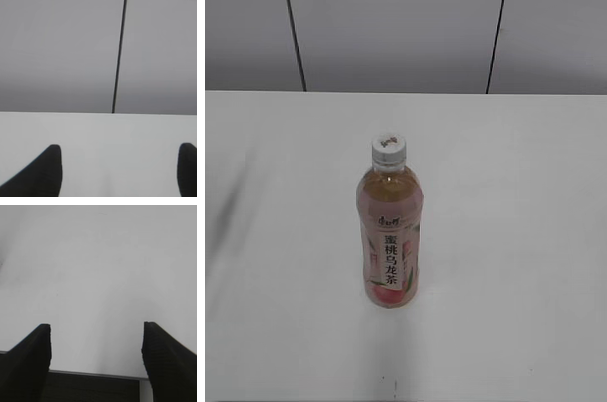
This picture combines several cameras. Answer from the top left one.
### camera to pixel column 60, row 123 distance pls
41.6 centimetres

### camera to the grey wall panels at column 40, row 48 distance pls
49.5 centimetres

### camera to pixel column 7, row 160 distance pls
33.6 centimetres

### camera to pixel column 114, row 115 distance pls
45.0 centimetres

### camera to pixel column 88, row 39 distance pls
48.6 centimetres

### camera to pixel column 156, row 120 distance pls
44.3 centimetres

